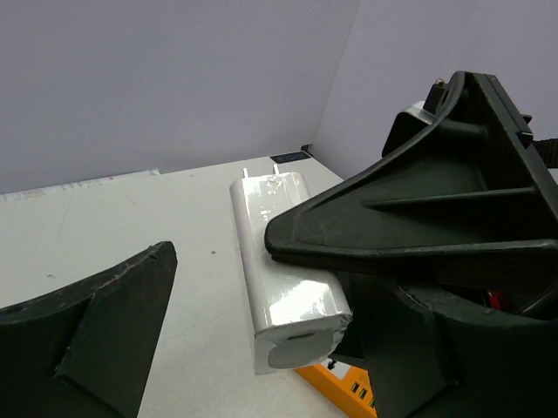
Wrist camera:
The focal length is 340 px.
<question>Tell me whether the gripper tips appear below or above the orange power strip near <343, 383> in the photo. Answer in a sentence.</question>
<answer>In the photo, the gripper tips are above the orange power strip near <343, 383>.</answer>
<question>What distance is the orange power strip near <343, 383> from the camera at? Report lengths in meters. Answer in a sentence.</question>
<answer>From where the picture was taken, the orange power strip near <343, 383> is about 0.358 meters away.</answer>
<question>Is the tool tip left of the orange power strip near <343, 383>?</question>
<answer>Yes.</answer>
